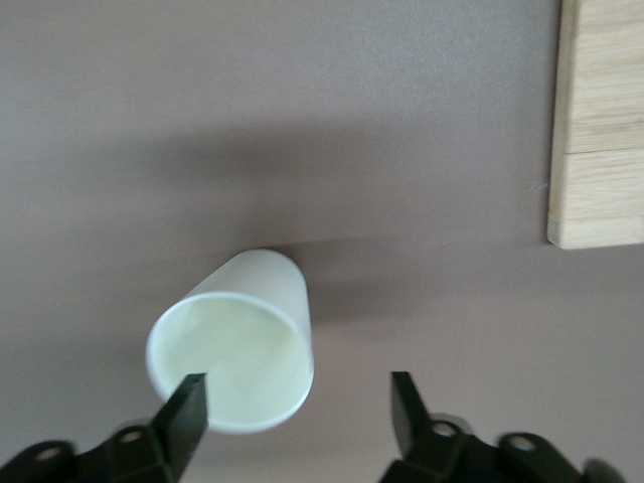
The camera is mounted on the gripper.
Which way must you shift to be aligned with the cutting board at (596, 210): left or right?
right
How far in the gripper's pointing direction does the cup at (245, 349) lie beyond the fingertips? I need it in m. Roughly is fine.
0.05
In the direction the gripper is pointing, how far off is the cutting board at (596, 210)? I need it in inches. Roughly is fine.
2
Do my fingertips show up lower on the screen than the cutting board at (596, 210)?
yes
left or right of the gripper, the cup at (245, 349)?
left
